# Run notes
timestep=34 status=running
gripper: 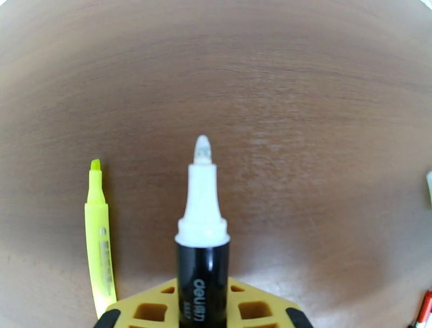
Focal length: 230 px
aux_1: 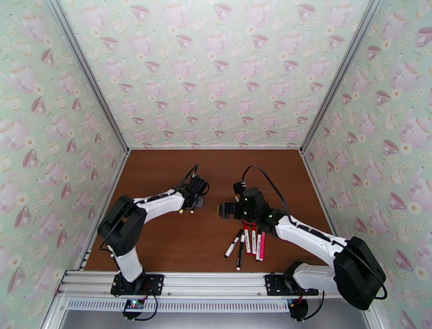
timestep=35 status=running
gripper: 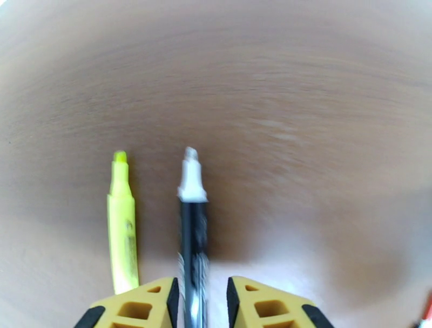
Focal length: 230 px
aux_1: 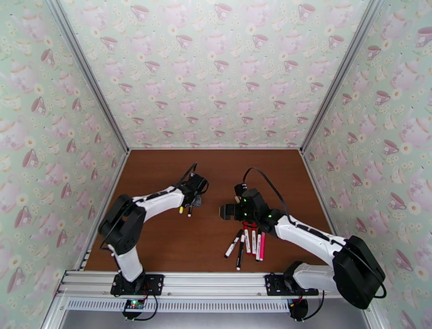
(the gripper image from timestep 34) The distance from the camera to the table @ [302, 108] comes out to thirteen centimetres.
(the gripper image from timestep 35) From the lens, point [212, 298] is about thirteen centimetres away.
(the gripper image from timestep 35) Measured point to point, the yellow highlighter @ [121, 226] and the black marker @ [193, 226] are four centimetres apart.
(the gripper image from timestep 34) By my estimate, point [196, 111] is thirteen centimetres from the camera.
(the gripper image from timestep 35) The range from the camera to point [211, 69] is thirteen centimetres.
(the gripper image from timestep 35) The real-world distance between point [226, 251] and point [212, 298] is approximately three centimetres.
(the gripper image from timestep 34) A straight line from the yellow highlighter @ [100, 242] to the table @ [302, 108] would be fourteen centimetres long.
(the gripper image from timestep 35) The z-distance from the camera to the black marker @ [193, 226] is twelve centimetres.
